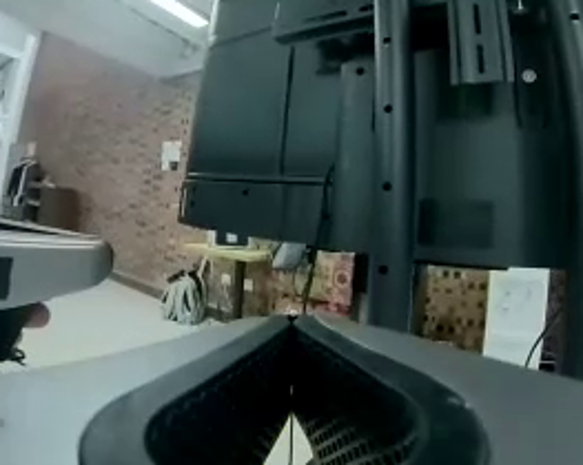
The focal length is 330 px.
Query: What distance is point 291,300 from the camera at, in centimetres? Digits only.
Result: 222.4
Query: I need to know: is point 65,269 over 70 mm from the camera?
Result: yes
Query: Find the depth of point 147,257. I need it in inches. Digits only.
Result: 139.6
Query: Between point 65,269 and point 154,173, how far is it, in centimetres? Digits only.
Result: 369.5
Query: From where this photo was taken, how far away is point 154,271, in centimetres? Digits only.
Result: 348.7
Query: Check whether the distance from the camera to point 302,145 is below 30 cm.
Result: no
